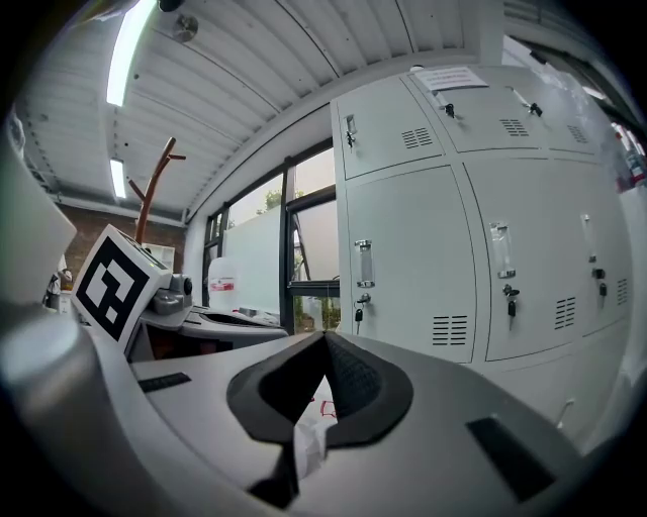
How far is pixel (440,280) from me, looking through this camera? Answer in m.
Approximately 0.250m.

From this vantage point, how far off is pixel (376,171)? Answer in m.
Approximately 0.345m.

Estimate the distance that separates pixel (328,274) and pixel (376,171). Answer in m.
Approximately 1.096m.

